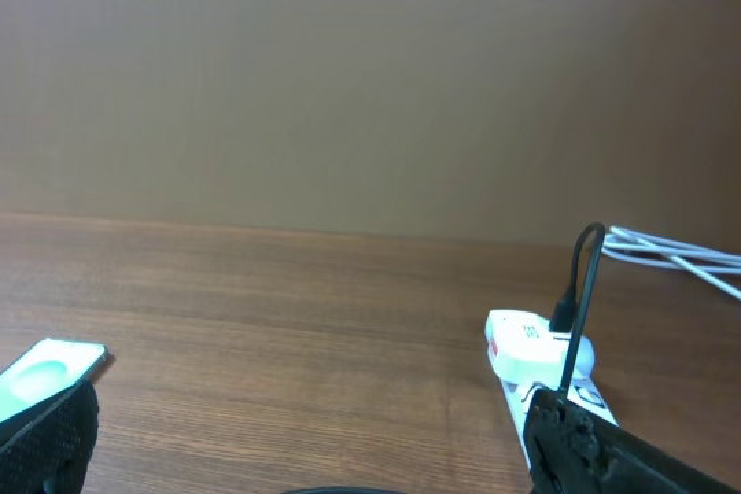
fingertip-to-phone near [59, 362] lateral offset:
Left 0.212 meters
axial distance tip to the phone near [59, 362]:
0.221 meters
